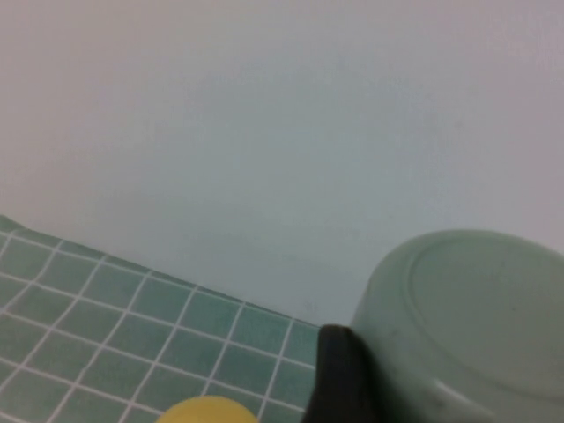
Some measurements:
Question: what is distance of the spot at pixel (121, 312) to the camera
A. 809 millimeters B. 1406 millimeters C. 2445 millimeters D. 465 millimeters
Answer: D

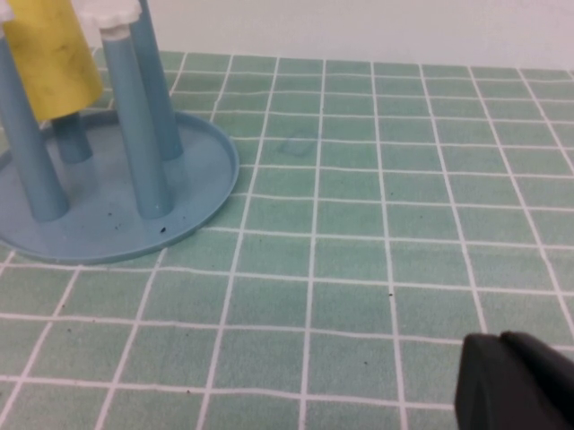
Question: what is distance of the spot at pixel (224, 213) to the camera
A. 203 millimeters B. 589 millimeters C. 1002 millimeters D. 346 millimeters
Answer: D

